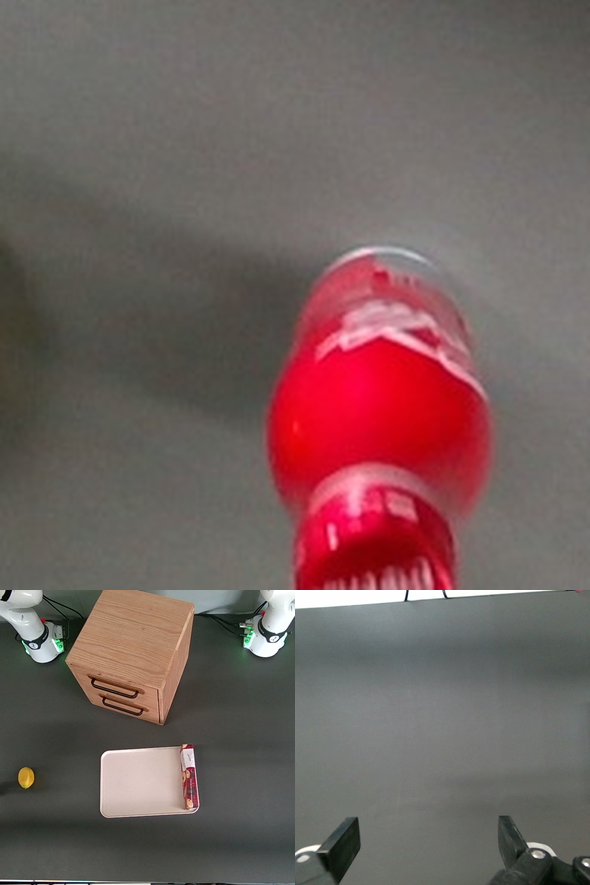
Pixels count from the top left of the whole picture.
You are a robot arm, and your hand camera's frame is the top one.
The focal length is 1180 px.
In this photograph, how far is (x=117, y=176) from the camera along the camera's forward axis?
1.176ft

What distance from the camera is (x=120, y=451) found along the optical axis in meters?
0.376

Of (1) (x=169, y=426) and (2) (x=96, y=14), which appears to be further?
(1) (x=169, y=426)

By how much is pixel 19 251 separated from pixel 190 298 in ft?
0.174

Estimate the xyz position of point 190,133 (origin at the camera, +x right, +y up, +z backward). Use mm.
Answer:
(-31, 49, -355)

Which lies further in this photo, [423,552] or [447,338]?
[447,338]

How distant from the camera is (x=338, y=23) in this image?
0.346m

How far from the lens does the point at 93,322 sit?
0.368 metres

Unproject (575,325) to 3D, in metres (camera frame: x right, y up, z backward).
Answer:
(0.087, -0.009, -0.360)

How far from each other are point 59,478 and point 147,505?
0.094 ft

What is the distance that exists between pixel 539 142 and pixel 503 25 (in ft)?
0.120

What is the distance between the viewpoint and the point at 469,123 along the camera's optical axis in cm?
35.0

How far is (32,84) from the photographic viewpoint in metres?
0.355

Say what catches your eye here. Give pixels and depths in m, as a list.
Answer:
- bottle (377, 426): 0.235 m

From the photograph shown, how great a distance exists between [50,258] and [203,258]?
4.6 cm

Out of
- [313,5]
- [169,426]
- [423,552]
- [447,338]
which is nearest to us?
[423,552]

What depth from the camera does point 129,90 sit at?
353 millimetres

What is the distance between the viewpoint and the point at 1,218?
363 mm
